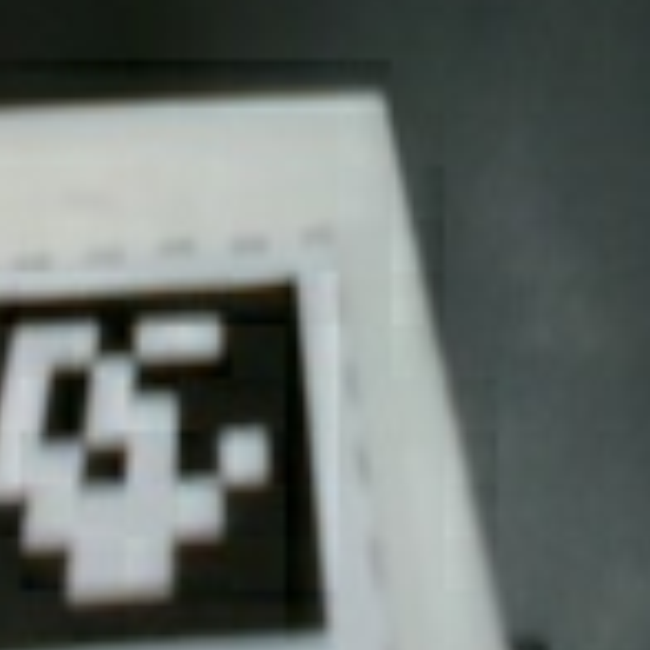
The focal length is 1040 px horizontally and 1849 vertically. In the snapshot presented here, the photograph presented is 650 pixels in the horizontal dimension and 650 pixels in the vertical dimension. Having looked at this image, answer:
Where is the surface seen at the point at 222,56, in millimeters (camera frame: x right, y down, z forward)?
(-13, -20, 135)

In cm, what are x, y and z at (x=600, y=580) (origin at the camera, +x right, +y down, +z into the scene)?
(4.0, 2.1, 16.0)

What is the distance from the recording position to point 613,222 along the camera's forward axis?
0.15 metres

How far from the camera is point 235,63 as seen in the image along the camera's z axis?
5.33 inches

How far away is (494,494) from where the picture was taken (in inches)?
6.11

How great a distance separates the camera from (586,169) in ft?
0.47

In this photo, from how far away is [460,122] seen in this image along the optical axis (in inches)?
5.52

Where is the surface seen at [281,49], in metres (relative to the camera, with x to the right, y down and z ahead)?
(-0.006, -0.020, 0.135)

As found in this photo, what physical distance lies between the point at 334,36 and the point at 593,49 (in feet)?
0.11

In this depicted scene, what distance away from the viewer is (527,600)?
160 millimetres

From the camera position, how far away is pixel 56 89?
135 millimetres

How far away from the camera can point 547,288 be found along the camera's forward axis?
0.484 feet

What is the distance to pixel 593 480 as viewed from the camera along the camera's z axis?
0.511 ft
